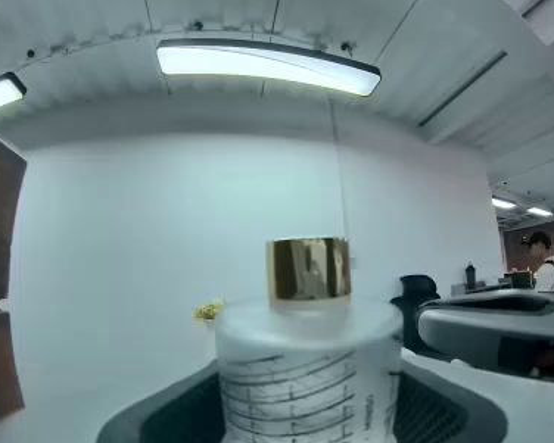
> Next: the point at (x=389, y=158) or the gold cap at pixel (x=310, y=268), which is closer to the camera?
Going with the gold cap at pixel (x=310, y=268).
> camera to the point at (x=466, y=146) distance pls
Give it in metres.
The camera is 2.07 metres from the point at (x=466, y=146).
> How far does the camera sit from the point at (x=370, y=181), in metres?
About 1.65 metres from the camera.
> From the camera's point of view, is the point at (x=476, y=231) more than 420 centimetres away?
Nope
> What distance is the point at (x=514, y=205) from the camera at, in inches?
108 inches.
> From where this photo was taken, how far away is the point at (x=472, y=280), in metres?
I'd estimate 1.46 metres.
